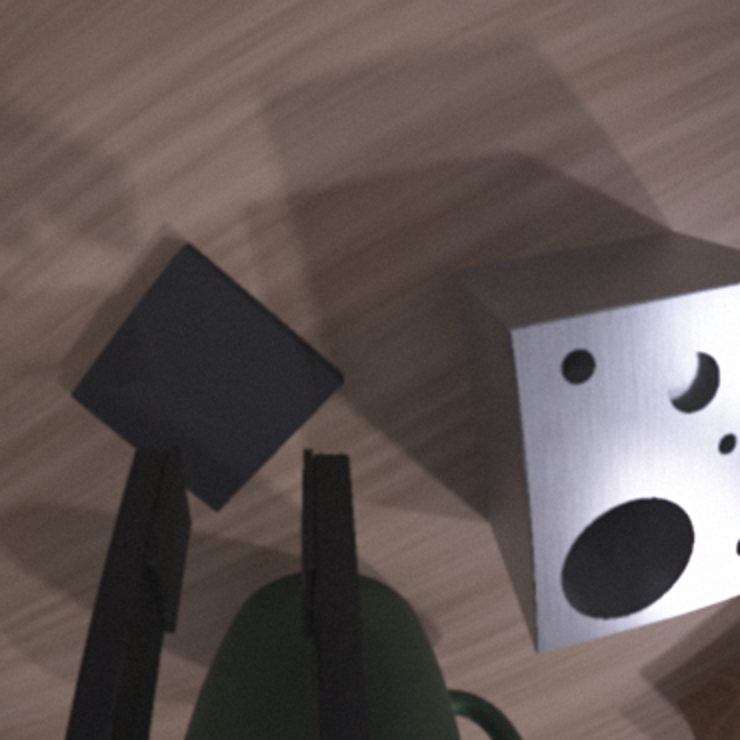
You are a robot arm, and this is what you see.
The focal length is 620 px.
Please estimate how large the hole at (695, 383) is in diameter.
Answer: approximately 1.4 cm
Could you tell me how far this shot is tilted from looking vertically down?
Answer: approximately 19 deg
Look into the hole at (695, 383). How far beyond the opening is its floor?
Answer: approximately 0.5 cm
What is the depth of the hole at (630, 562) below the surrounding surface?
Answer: approximately 3.6 cm
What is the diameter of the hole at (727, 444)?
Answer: approximately 0.6 cm
